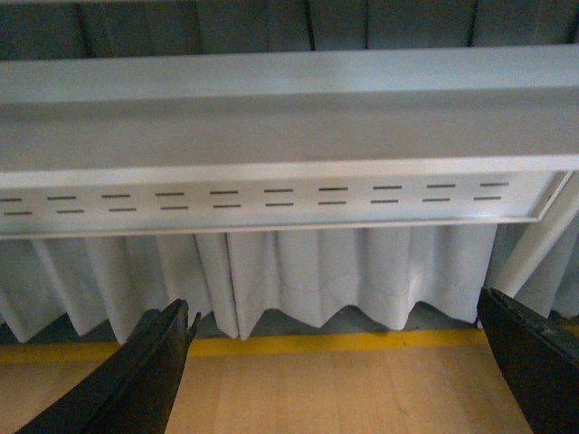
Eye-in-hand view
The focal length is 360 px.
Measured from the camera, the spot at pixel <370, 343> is 30.0 in away.
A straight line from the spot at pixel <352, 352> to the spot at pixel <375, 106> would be 19.8 in long.
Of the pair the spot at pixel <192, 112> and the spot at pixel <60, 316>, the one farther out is the spot at pixel <60, 316>.
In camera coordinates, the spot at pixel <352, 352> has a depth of 29.7 in.
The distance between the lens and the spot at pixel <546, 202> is 21.1 in.
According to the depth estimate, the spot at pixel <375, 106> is 19.7 in from the camera.
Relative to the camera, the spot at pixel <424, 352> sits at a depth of 29.3 in.
